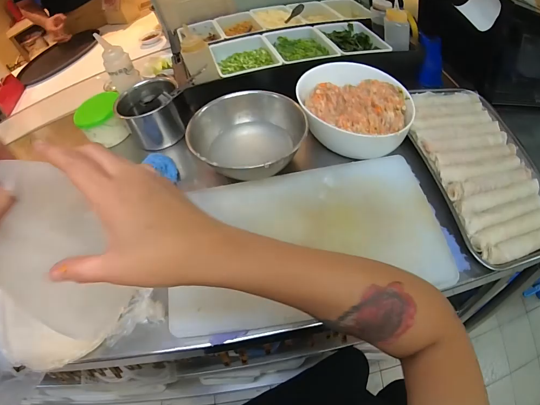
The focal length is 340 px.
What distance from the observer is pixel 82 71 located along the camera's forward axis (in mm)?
984

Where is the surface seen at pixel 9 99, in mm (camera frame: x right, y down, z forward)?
(-838, -408, 853)

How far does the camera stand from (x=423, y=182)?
0.468 meters

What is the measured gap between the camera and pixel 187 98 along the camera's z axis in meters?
0.558

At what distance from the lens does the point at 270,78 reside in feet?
2.183

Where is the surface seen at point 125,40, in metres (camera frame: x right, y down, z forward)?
(-0.436, -0.574, 0.972)

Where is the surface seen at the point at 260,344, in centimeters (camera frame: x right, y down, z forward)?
(-0.6, 20.6, 46.4)

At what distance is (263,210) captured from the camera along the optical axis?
1.456 ft

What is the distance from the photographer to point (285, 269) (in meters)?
0.228

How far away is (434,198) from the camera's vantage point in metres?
0.454

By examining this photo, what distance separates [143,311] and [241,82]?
0.457 m

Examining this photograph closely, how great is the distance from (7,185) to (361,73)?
547 millimetres

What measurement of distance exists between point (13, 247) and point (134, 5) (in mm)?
1369

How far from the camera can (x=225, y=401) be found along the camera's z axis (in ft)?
3.404

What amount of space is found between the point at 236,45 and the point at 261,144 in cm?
25.9

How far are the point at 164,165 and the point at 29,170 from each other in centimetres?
32.5

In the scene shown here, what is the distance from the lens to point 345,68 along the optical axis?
1.777 feet
